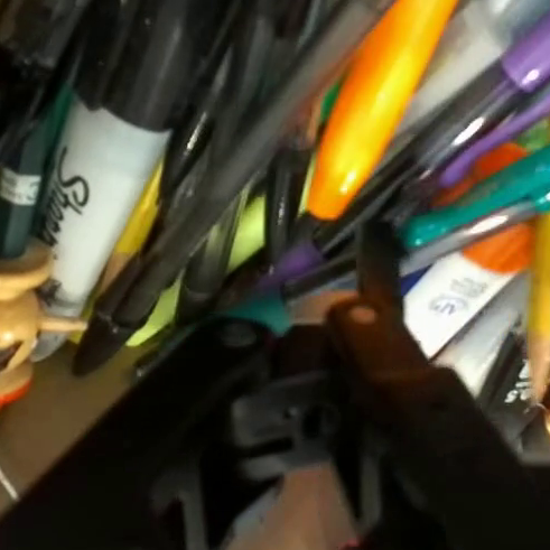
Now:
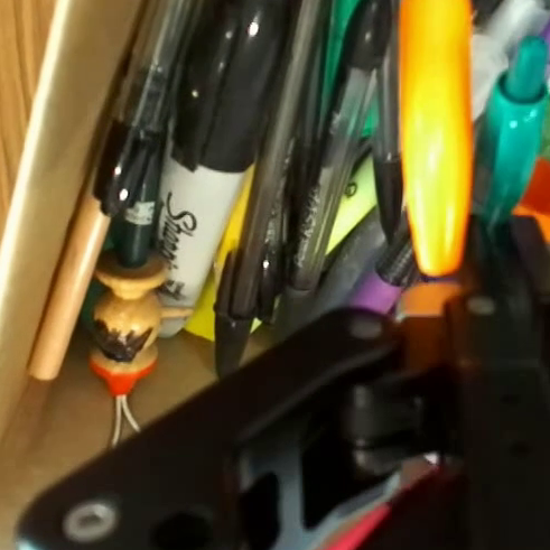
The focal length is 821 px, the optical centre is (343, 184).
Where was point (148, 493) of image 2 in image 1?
on the gripper
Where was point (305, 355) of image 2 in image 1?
on the gripper
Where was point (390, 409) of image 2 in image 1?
on the gripper
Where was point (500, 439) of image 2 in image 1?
on the gripper
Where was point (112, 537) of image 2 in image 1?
on the gripper
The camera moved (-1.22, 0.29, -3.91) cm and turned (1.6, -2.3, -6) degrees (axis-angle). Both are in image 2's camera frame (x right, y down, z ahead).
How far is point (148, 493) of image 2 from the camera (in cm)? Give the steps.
Match in image 1: it moves with the camera, so can't triangulate
Estimated depth: about 8.8 cm
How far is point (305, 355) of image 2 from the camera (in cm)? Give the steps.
Match in image 1: it moves with the camera, so can't triangulate
Estimated depth: about 11.3 cm
